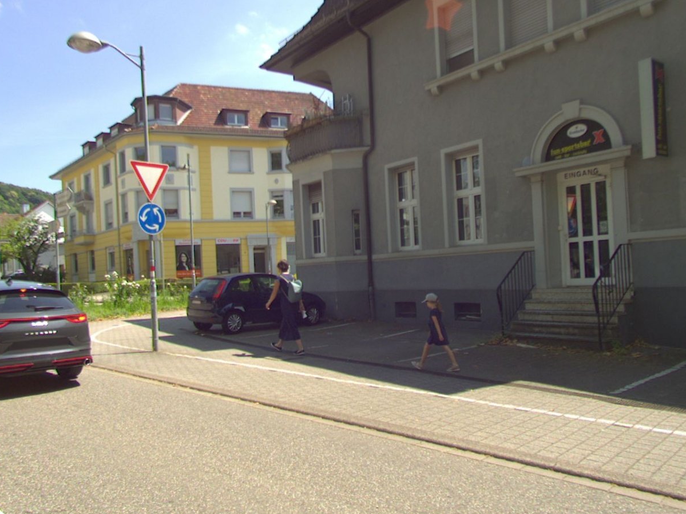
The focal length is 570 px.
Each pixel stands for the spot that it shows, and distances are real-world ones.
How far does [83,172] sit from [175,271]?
15.3 metres

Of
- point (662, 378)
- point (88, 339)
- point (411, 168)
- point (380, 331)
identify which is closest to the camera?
point (88, 339)

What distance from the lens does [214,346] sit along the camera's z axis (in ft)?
38.9

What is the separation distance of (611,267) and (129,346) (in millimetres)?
9646

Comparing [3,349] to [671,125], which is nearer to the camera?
[3,349]

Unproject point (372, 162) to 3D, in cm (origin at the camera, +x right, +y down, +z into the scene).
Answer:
(78, -255, 1590)

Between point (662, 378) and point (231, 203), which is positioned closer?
point (662, 378)

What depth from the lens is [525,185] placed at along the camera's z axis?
12.2 m

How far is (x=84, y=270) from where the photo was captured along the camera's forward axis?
4837 centimetres

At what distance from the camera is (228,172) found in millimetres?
41960

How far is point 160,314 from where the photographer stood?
65.7 ft

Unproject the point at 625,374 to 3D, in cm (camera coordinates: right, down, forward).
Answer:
(389, 159, 816)

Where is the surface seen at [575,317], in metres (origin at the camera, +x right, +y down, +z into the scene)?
(4.23, 1.08, 10.72)

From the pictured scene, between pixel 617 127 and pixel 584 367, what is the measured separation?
182 inches

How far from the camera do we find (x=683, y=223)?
9959mm

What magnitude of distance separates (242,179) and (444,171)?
30388 millimetres

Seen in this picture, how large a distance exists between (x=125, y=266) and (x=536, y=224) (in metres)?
36.4

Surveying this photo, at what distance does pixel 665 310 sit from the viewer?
33.2 feet

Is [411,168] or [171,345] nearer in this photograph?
[171,345]

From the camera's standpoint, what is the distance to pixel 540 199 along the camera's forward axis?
1193 cm

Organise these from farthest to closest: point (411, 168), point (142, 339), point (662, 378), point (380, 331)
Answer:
point (411, 168) > point (380, 331) > point (142, 339) > point (662, 378)

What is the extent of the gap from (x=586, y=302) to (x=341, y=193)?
7448mm

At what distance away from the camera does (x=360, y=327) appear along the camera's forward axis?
15.0 metres
